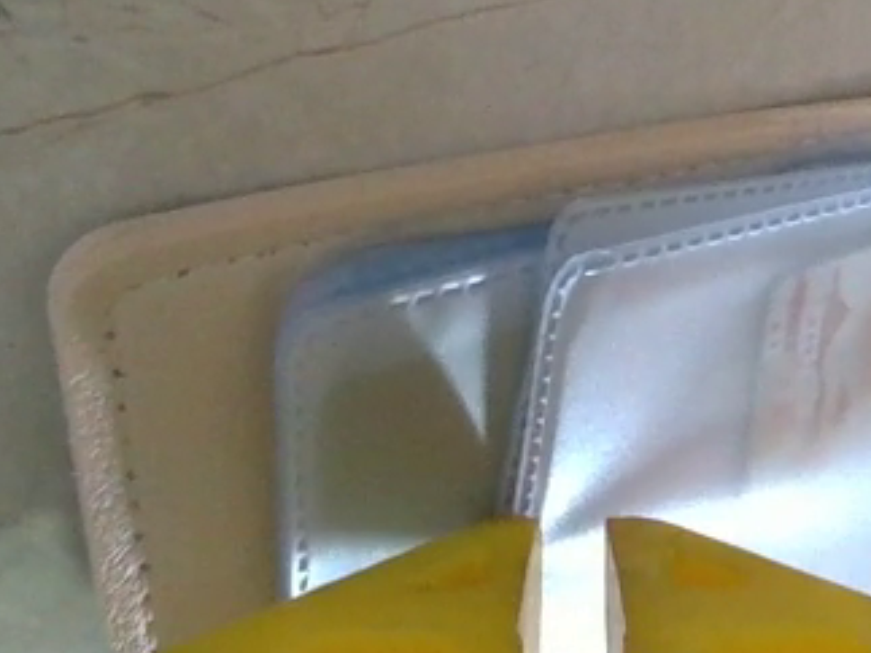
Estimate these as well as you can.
The up/down move of the end effector in its own frame that lines it up with the beige cover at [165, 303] is 1.3 inches up.
Measured sideways from the fingers, the position of the beige cover is 1.1 inches to the left.
